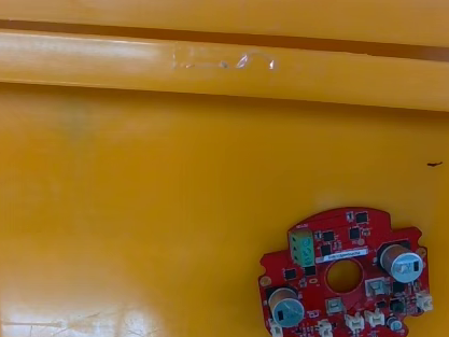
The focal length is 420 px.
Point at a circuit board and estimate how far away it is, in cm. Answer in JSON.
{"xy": [344, 284], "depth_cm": 23.2}
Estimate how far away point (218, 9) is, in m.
0.122
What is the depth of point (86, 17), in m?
0.122
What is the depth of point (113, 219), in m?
0.217
